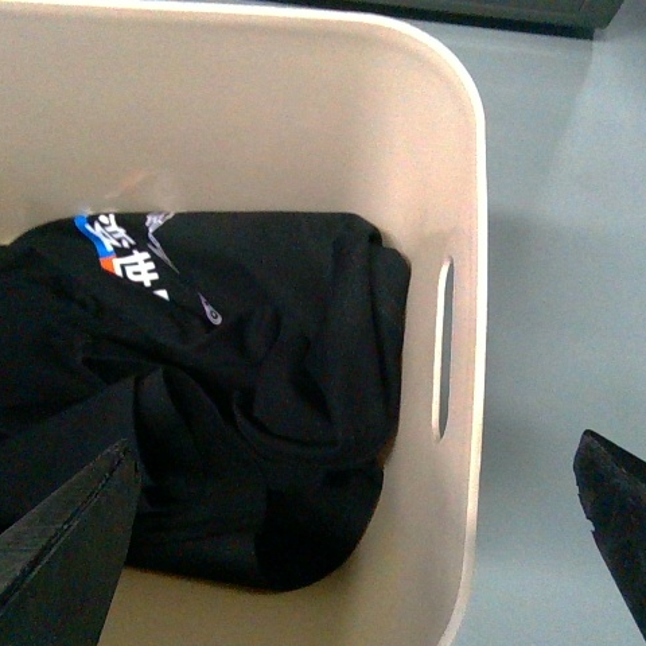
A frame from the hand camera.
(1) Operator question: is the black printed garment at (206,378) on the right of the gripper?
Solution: No
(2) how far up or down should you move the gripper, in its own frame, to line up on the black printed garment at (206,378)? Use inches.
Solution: It's 5.3 inches down in the gripper's frame.
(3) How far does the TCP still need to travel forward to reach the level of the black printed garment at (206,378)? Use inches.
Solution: Estimated 8.4 inches.
